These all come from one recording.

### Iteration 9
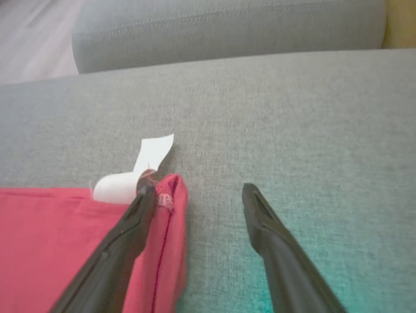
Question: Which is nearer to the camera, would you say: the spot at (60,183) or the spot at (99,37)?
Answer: spot at (60,183)

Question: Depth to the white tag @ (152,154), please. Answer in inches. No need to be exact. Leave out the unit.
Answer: 5

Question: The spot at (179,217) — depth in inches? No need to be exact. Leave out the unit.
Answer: 4

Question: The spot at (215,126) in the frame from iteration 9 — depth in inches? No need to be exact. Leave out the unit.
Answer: 6

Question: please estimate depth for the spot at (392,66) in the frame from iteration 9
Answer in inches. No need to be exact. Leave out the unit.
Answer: 7


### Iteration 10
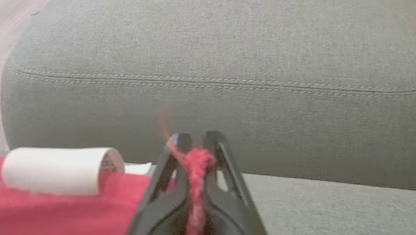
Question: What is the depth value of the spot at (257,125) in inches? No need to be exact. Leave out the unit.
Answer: 16

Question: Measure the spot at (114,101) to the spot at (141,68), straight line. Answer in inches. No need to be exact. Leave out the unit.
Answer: 2


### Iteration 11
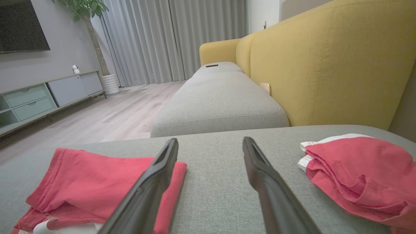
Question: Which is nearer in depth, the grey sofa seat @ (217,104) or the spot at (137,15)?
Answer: grey sofa seat @ (217,104)

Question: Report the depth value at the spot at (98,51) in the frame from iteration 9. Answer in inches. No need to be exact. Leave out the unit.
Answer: 15

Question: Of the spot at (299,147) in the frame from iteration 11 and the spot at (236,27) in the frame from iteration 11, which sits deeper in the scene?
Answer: spot at (236,27) in the frame from iteration 11

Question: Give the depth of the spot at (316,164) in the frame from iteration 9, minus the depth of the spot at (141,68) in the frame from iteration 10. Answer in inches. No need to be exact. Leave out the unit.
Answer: -12

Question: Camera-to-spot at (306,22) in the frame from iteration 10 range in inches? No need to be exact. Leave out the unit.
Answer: 18

